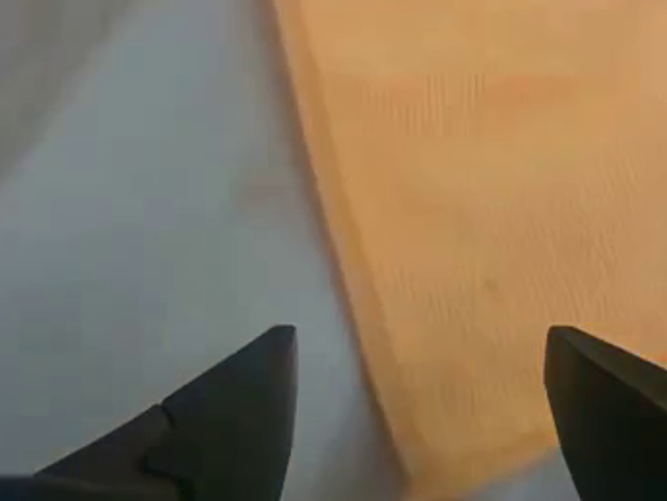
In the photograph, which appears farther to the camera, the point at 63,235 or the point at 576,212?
the point at 576,212

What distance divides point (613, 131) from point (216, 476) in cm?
15.4

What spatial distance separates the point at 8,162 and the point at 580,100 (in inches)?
5.86

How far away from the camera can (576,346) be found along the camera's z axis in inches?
3.66

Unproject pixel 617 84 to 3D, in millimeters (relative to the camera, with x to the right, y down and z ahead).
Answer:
(84, -49, 182)

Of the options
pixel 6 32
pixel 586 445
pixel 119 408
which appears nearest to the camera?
pixel 586 445

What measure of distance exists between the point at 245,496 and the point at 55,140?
0.333 ft

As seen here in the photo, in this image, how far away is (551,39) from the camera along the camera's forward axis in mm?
181

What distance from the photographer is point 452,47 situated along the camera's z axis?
174 mm

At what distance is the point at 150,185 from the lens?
145 millimetres

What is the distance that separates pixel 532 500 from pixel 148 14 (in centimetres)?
14.8

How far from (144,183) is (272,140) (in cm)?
3.2

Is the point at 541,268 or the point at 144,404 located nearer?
the point at 144,404

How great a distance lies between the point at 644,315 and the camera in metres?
0.159

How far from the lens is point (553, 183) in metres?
0.166

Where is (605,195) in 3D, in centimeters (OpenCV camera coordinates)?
(7.5, -1.5, 16.8)

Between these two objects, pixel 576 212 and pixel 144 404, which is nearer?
pixel 144 404

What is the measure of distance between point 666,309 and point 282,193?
10.4 centimetres

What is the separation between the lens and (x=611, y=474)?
82 millimetres

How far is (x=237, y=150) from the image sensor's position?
15.2 centimetres

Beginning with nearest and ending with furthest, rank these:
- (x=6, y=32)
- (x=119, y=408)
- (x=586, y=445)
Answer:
(x=586, y=445)
(x=119, y=408)
(x=6, y=32)

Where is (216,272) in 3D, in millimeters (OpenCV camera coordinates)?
(-26, 5, 142)

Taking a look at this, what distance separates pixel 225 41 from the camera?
161 millimetres
